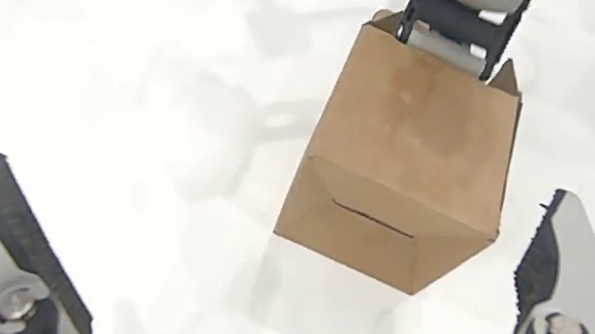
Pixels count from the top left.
(1) Is the carton at (409,142) more than 4.3 cm in width? Write 1 for yes and 0 for no.
Solution: 1
